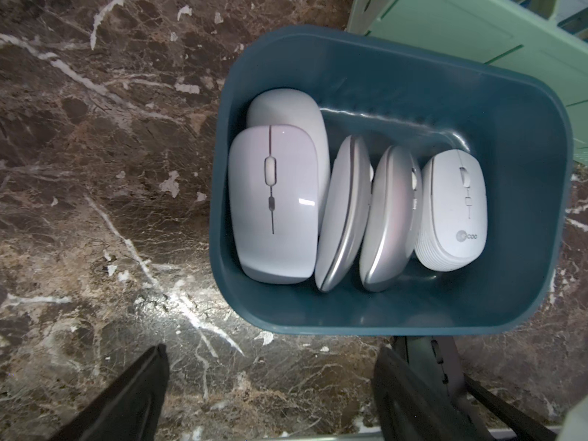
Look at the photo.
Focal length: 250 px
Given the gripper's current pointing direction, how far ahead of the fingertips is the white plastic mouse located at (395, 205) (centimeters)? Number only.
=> 10.3
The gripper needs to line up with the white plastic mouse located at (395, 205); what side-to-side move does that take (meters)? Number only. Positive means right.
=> +0.092
